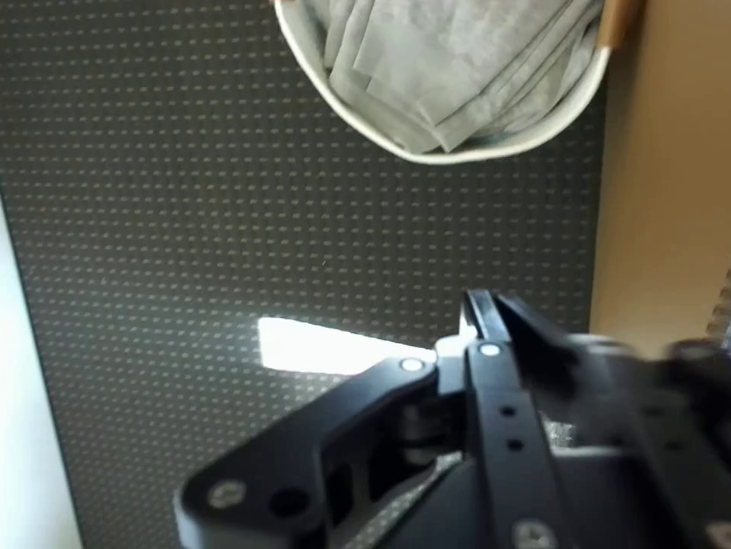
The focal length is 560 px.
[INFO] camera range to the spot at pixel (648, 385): 109 millimetres
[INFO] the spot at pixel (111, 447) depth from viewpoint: 1340 millimetres
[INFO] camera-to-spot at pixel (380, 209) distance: 981 millimetres
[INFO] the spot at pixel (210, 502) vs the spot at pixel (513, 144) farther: the spot at pixel (513, 144)
